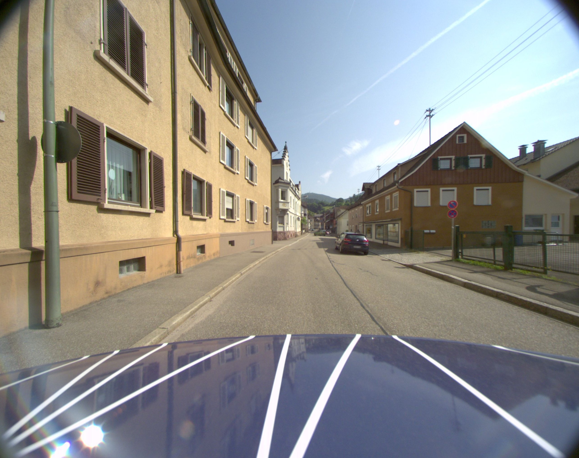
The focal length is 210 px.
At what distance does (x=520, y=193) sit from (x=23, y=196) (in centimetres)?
2471

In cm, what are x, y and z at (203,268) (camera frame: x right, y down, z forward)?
(-338, 154, 807)

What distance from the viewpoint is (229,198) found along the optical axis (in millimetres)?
11801

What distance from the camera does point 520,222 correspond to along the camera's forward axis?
15.6m

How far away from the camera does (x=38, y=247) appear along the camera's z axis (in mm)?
3018

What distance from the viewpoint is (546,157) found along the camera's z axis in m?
23.7

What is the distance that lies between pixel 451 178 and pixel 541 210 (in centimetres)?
698

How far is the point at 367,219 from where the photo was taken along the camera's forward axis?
27500 mm

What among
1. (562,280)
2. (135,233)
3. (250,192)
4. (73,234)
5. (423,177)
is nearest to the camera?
(73,234)

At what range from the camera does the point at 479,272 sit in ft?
25.0

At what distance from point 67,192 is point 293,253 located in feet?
38.3

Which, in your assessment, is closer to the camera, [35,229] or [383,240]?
[35,229]

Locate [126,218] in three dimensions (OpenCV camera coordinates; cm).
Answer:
(-365, -22, 461)

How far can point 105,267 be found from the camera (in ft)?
13.0

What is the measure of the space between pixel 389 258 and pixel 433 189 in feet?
26.0

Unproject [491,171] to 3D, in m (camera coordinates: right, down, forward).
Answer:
(15.39, -4.38, 15.79)

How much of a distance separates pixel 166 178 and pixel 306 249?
1259 cm

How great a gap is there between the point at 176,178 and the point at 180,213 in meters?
1.13

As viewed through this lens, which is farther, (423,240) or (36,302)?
(423,240)

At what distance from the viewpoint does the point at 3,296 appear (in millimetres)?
2571

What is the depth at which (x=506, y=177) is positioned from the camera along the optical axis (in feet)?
51.3

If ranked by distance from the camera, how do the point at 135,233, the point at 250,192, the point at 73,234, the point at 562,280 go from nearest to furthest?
the point at 73,234 < the point at 135,233 < the point at 562,280 < the point at 250,192

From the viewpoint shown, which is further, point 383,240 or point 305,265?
point 383,240
